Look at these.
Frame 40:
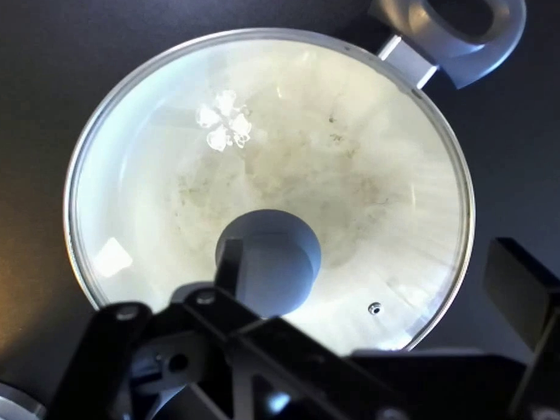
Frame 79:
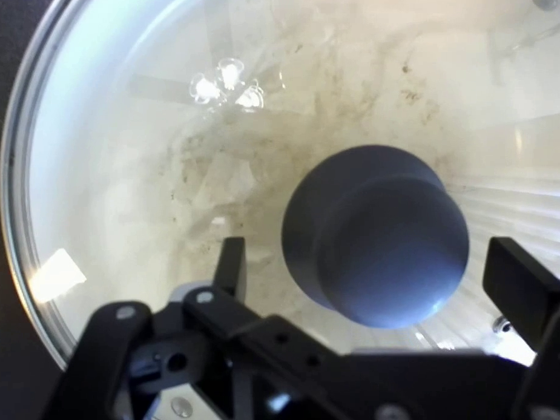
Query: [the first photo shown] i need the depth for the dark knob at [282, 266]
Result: 9.9 inches
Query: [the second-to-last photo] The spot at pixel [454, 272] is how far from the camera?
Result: 12.0 inches
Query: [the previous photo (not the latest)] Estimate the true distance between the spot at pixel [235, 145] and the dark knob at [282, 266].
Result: 5.1 inches
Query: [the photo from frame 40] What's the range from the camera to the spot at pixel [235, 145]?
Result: 13.6 inches
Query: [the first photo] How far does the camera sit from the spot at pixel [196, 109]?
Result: 13.1 inches
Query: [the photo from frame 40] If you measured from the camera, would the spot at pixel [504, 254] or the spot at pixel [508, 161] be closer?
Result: the spot at pixel [504, 254]
